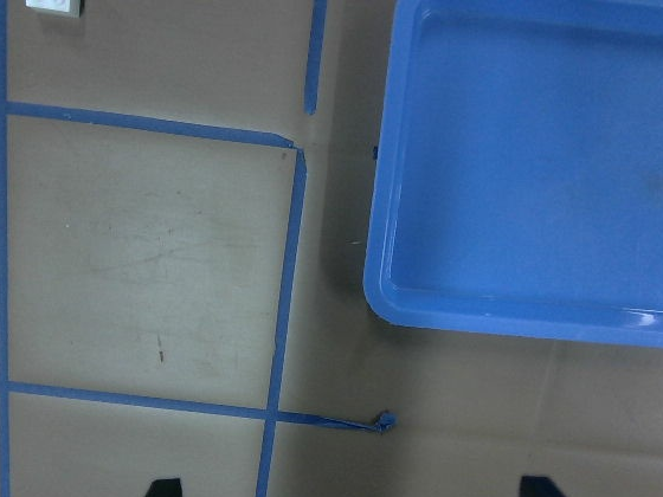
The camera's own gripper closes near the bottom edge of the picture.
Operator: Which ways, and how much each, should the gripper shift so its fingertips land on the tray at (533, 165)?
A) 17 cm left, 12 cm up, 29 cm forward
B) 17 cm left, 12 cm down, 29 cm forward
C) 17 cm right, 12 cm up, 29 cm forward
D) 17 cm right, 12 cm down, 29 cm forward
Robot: C
